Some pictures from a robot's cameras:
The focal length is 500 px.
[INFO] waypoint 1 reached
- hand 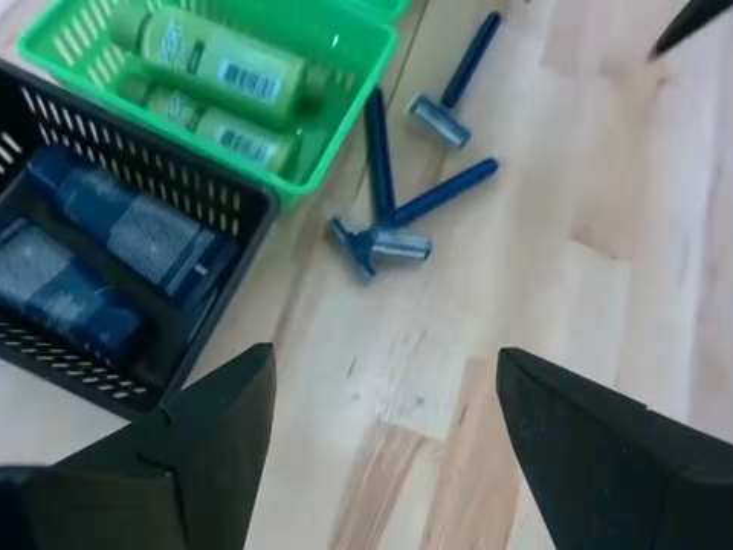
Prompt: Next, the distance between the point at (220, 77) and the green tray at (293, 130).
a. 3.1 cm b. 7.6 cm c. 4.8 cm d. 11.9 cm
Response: c.

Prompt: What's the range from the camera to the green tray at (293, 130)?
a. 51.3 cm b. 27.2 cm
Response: b.

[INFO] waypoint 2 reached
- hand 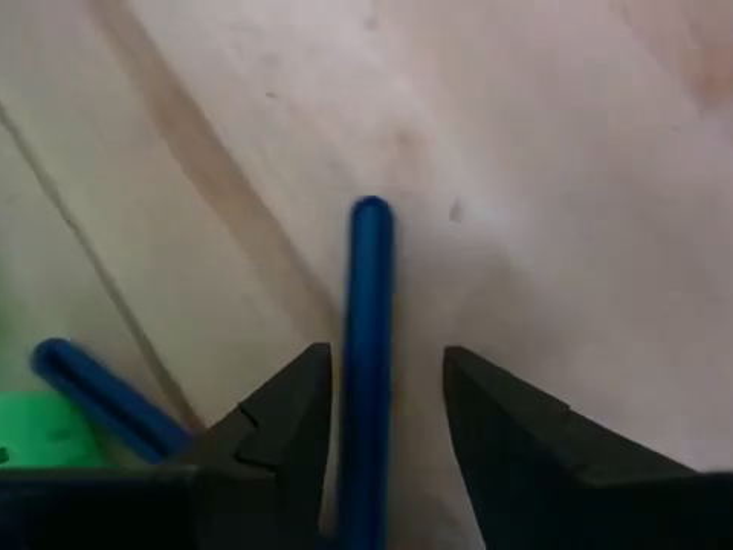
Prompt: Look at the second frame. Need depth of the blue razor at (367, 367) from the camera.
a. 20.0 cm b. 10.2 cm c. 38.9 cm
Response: b.

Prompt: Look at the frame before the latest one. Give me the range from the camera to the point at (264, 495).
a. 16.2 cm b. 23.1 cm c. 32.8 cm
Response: b.

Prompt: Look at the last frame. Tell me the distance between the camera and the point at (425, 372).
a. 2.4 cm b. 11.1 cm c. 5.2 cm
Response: b.

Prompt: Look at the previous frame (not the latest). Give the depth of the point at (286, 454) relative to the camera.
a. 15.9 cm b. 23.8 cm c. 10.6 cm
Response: b.

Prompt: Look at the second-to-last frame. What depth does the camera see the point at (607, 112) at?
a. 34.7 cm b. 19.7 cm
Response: a.

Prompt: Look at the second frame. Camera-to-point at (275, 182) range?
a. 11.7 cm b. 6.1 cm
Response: a.

